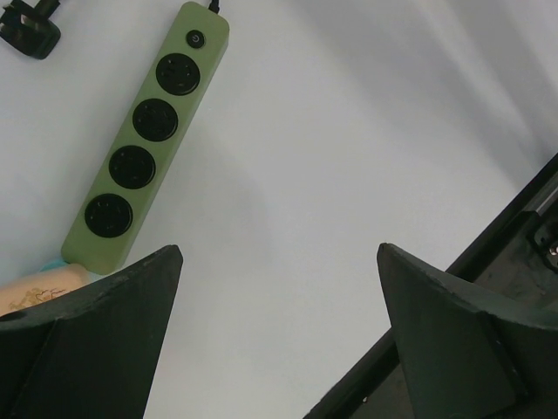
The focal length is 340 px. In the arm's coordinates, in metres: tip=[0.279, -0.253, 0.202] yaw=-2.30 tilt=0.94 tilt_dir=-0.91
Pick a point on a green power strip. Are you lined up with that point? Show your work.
Green power strip: at (107, 224)
Going straight down, the gripper lands at: (235, 236)
Error right in the picture: about -0.110 m
Error up in the picture: about 0.013 m
Picture right, in the arm's axes = (cos(yaw), sin(yaw)) = (cos(-2.30), sin(-2.30)) = (-0.666, -0.746)
Picture up, in the arm's axes = (-sin(yaw), cos(yaw)) = (0.746, -0.666)
Move = error right * picture right + error up * picture up = -0.110 * (-0.666, -0.746) + 0.013 * (0.746, -0.666) = (0.083, 0.073) m
New position = tip + move = (0.279, -0.253) + (0.083, 0.073) = (0.362, -0.180) m
Distance to move = sqrt(0.083^2 + 0.073^2) = 0.111 m
Lined up (within 0.02 m)? 0.111 >= 0.02, so no
